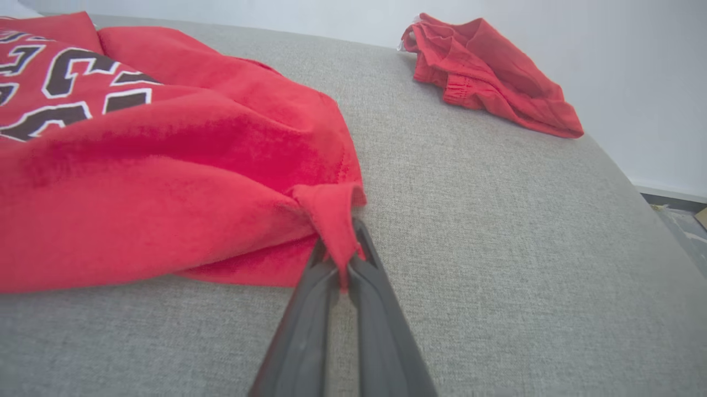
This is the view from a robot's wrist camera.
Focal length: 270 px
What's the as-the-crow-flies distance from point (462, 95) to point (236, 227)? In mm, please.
223 millimetres
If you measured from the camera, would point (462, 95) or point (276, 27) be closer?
point (462, 95)
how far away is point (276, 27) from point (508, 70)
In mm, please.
451 millimetres
